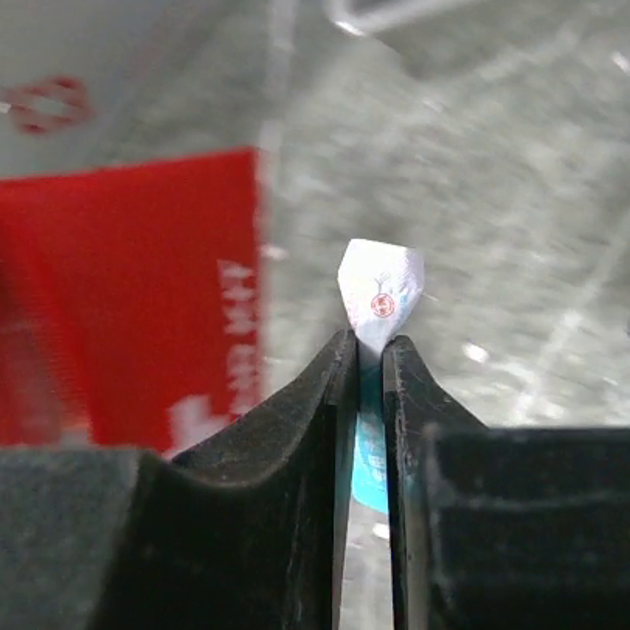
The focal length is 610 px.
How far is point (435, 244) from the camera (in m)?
0.270
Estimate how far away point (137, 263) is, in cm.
18.1
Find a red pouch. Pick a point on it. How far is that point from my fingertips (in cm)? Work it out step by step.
Where the fingertips would meet: pixel (383, 340), depth ≈ 14.9 cm
Red pouch: pixel (72, 303), depth ≈ 16.2 cm
Ahead = object depth - fingertip depth = 16.2 - 14.9 = 1.3 cm
Right of the fingertips ≈ -8.3 cm
Down from the fingertips ≈ -0.8 cm
Total distance = √(ahead² + right² + down²) = √(1.3² + (-8.3)² + (-0.8)²) = 8.4 cm
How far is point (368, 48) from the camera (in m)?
0.284
